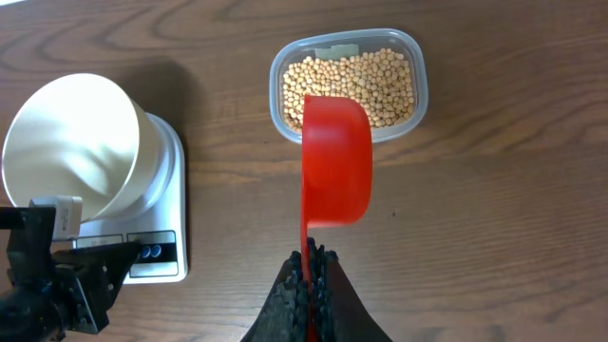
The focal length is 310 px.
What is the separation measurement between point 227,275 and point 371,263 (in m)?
0.174

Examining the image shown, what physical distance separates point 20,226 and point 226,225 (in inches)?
7.66

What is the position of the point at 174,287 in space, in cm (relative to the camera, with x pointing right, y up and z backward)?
(-15.9, -14.8, -38.4)

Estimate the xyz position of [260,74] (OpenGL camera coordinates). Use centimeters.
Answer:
(-5.4, 12.7, -41.3)

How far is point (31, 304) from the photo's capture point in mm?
256

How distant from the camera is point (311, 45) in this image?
1.087ft

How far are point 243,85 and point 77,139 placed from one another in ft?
0.728

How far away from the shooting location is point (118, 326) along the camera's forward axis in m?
0.387

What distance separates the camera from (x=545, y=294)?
1.033ft

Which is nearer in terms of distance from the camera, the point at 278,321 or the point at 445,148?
the point at 278,321

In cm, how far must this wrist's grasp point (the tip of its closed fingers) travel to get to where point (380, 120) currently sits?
25.6

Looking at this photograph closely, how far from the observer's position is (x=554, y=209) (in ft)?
1.077

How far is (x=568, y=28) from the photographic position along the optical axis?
36.1 cm

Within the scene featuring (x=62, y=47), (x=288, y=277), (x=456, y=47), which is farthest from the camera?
(x=62, y=47)

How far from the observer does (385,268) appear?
1.137ft

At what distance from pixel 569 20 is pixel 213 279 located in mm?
528

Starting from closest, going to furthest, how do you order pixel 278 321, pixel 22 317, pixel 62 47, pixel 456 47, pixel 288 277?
pixel 278 321 → pixel 288 277 → pixel 22 317 → pixel 456 47 → pixel 62 47

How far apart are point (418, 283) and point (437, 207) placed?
8.7cm

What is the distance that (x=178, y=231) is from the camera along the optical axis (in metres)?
0.374

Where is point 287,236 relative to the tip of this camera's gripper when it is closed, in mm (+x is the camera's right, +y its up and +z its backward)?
(-16, -45, -276)

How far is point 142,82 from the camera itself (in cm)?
44.3

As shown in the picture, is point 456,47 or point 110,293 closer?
point 110,293

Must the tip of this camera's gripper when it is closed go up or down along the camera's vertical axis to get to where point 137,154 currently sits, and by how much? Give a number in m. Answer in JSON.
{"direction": "up", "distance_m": 0.050}

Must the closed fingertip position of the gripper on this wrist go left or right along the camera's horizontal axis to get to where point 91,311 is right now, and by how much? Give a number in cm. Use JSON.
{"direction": "left", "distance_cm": 19.1}

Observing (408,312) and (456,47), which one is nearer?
(408,312)

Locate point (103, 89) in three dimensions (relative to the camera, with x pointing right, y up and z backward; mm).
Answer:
(-223, 90, -345)

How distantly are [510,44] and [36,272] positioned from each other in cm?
55.5
